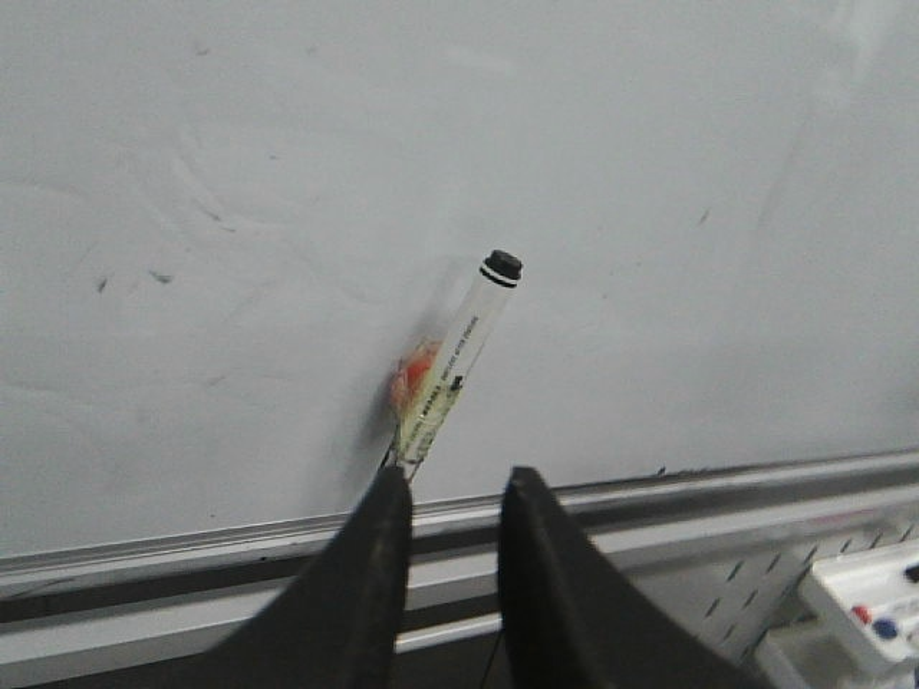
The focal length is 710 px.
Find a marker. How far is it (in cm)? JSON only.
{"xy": [498, 272], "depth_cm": 25.6}
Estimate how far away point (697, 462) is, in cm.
41.2
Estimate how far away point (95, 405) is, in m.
0.244
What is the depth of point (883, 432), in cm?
48.1
